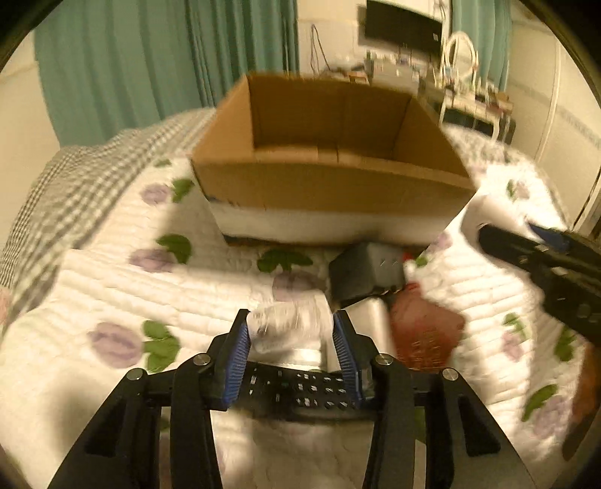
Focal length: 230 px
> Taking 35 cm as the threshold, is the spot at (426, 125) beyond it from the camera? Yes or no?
No
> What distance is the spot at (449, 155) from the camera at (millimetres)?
Approx. 181 mm
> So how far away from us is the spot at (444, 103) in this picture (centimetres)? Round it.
Approx. 122 cm
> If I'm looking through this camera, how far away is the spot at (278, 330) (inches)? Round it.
Approx. 4 in
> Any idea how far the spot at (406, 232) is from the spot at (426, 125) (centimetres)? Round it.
Approx. 15 cm
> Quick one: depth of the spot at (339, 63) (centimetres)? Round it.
Approx. 127 cm
